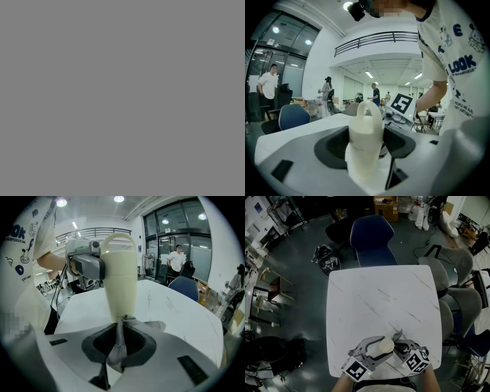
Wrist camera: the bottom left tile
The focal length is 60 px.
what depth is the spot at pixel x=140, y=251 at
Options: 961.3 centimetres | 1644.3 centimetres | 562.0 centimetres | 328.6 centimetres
328.6 centimetres
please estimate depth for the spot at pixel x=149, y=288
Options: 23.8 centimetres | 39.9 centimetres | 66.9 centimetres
39.9 centimetres
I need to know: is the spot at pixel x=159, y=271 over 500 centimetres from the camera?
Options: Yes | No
No
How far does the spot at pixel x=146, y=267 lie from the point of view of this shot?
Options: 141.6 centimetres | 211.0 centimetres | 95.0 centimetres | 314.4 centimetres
314.4 centimetres
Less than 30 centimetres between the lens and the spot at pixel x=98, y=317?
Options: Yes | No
Yes
